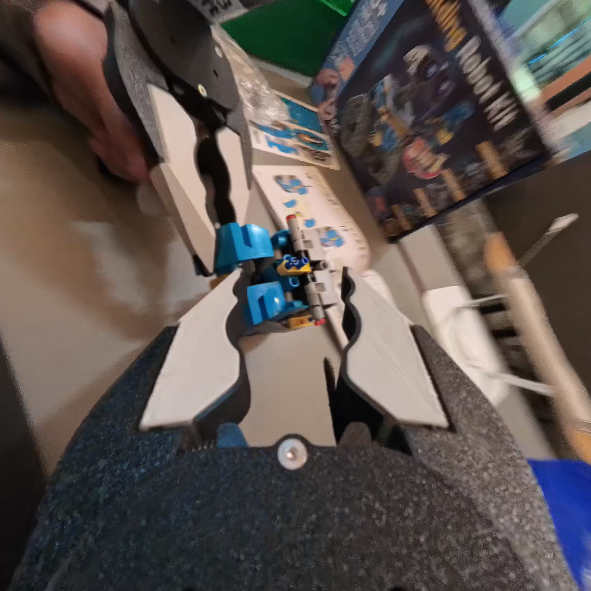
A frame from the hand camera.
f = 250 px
Query: What's the length of the vector from the spot at (54, 297) to the spot at (431, 417)?
[A] 238 mm [B] 414 mm [C] 137 mm
Result: A
Query: is the spot at (468, 85) behind the spot at (470, 303) depth-wise
[A] No [B] Yes
Result: A
Query: Estimate depth: the spot at (54, 297).
[A] 348 mm [B] 90 mm [C] 177 mm [D] 46 mm
Result: C
Query: what is distance between the spot at (520, 311) and the spot at (468, 85)
[A] 164 mm [B] 510 mm [C] 289 mm
Result: C
Query: what depth is the spot at (444, 69) at
[A] 539 mm [B] 171 mm [C] 304 mm [D] 97 mm
Result: C
Query: nearer the camera? the spot at (431, 417) or the spot at (520, 311)
[A] the spot at (431, 417) [B] the spot at (520, 311)
Result: A
Query: i need the depth for the spot at (410, 313)
[A] 275 mm [B] 414 mm
Result: B
